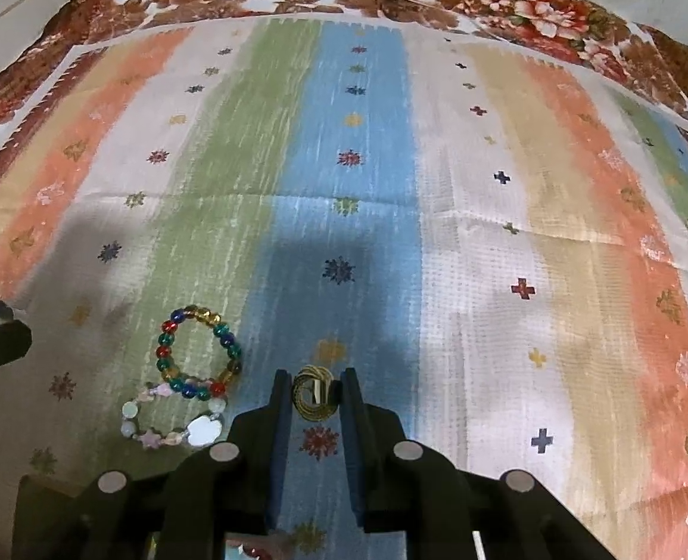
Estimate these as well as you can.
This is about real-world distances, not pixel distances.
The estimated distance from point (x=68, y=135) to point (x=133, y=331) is 32.3 centimetres.
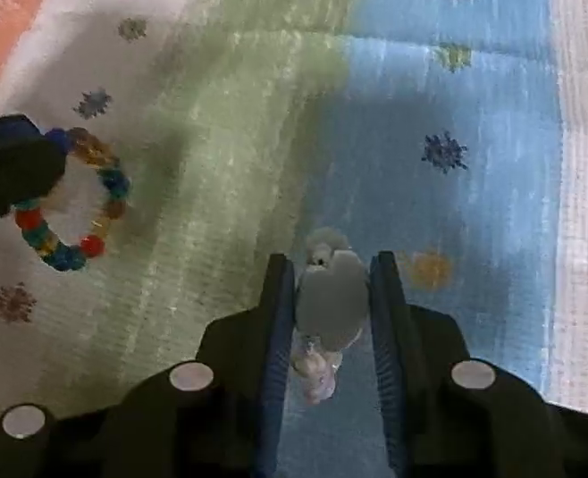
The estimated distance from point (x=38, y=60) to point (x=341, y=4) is 19.3 centimetres.
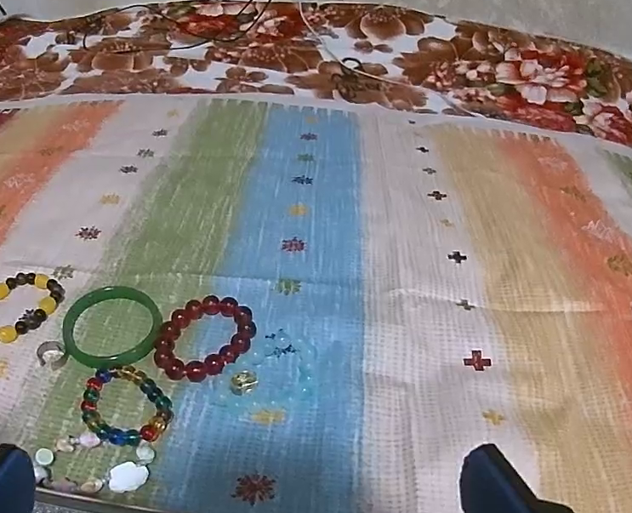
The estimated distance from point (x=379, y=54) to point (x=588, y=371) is 72.5 centimetres.
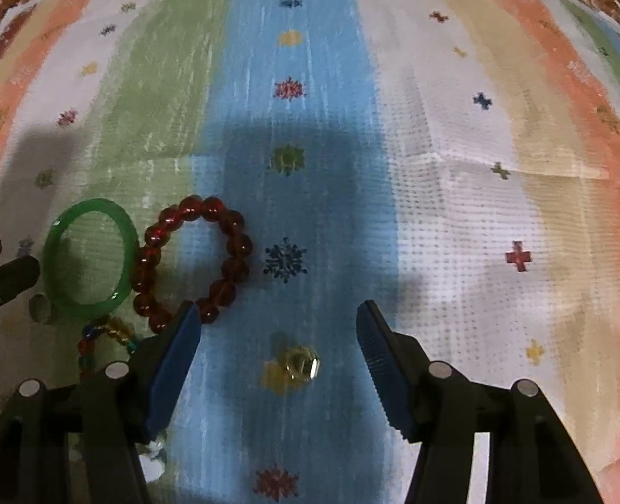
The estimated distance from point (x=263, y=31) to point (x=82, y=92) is 16.8 centimetres.
